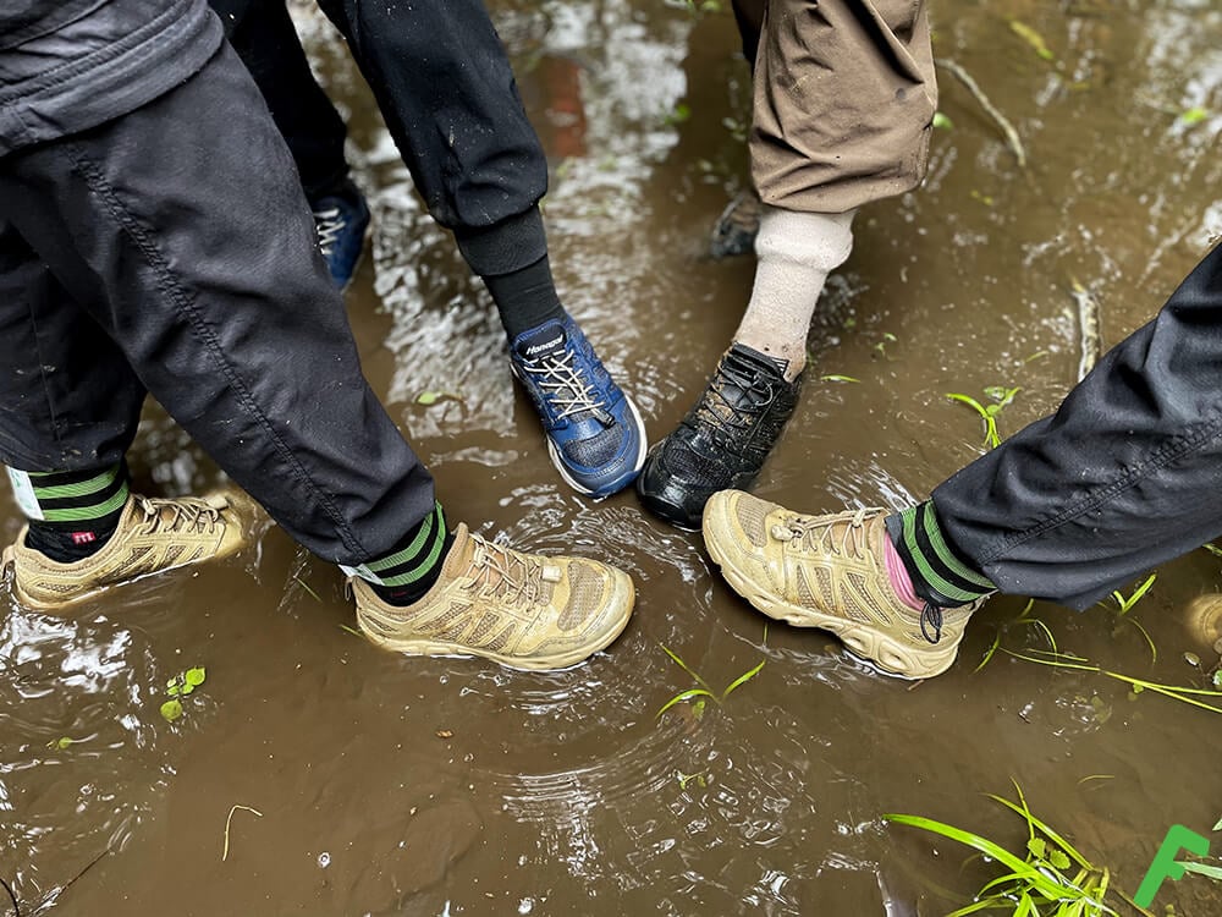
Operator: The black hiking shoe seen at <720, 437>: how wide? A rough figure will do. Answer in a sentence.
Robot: Width-wise, the black hiking shoe seen at <720, 437> comes in at 98 millimeters.
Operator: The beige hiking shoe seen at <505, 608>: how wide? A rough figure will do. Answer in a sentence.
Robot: Width-wise, the beige hiking shoe seen at <505, 608> comes in at 114 millimeters.
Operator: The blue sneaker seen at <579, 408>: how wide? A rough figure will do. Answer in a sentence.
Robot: Width-wise, the blue sneaker seen at <579, 408> comes in at 92 millimeters.
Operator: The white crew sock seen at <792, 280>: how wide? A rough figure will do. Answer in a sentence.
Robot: Width-wise, the white crew sock seen at <792, 280> comes in at 72 millimeters.
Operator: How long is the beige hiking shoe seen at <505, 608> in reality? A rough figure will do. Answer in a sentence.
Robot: The physical length of the beige hiking shoe seen at <505, 608> comes to roughly 260 millimeters.
